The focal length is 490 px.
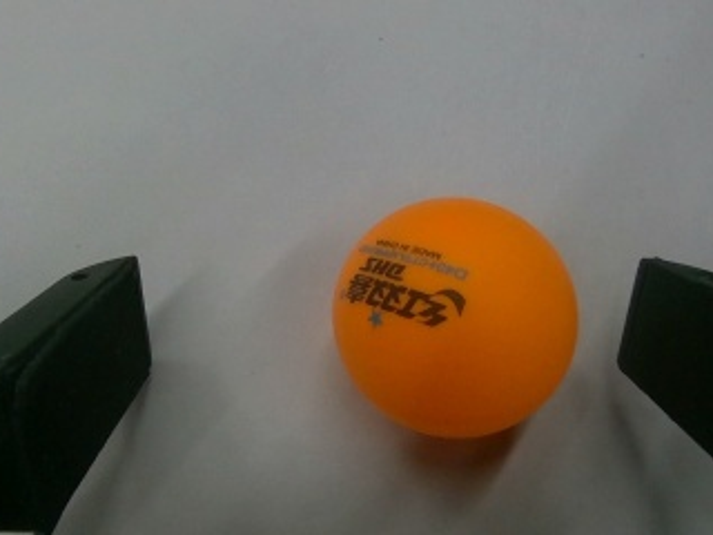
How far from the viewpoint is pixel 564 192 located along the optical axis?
0.125 meters

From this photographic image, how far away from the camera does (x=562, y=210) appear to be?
0.123 metres

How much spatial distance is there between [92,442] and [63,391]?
11 mm

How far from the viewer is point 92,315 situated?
0.223ft

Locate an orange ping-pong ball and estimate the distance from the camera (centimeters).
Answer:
(457, 315), 6.7 centimeters

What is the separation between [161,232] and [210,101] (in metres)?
0.041

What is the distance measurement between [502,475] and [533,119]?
0.093 metres

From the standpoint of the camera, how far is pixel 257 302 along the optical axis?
10.3cm

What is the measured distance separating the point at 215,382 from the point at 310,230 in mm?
40

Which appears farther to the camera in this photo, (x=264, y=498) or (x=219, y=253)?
(x=219, y=253)

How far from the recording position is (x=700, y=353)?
0.244 ft

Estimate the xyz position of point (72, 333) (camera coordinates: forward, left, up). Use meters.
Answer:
(0.063, 0.039, -0.009)

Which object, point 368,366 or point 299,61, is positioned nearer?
point 368,366

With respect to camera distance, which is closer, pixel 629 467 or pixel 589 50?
pixel 629 467

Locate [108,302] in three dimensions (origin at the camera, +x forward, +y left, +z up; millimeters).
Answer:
(72, 38, -5)

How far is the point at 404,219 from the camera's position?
0.078m

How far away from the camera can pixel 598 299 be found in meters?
0.112

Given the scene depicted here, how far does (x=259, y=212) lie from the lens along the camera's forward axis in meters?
0.113
